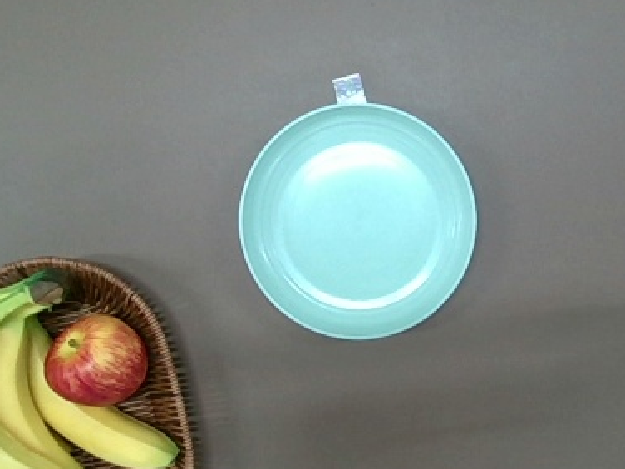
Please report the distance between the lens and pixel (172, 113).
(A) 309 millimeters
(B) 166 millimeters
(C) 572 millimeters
C
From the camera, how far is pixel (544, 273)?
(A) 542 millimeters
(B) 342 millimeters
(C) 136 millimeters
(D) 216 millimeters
A
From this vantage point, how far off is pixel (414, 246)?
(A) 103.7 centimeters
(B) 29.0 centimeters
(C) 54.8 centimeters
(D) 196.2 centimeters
C
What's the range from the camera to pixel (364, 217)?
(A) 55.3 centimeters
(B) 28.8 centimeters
A
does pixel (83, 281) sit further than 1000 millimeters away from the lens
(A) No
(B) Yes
A
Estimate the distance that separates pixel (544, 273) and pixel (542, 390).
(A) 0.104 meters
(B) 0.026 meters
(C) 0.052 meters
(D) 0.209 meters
A
